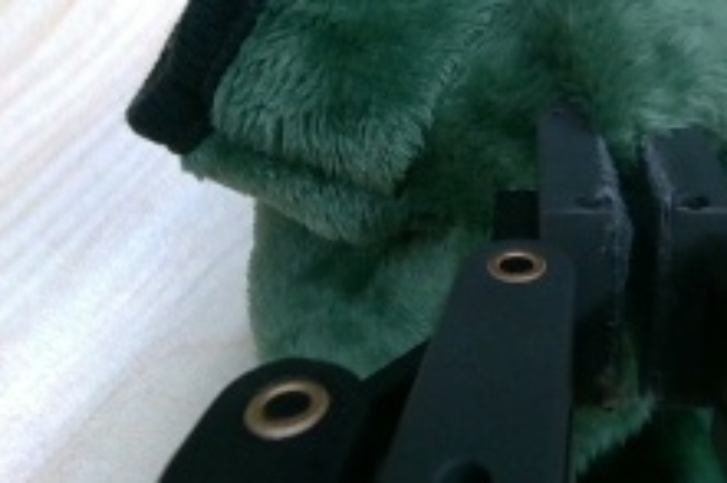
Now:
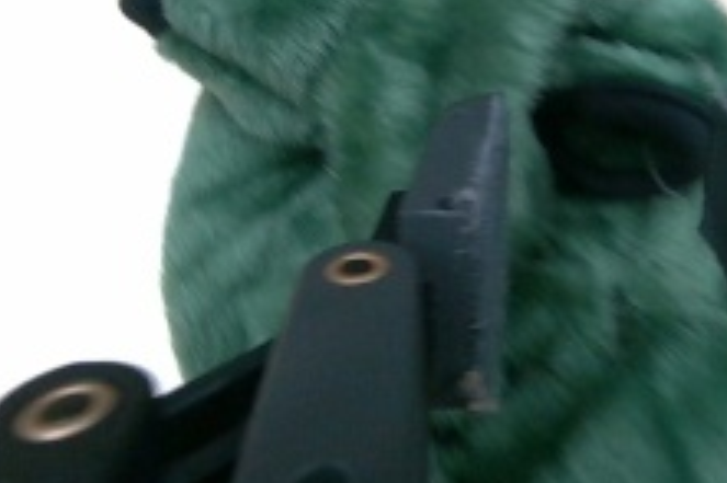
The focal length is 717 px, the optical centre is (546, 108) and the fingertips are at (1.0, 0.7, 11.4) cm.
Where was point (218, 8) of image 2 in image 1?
[281, 104]
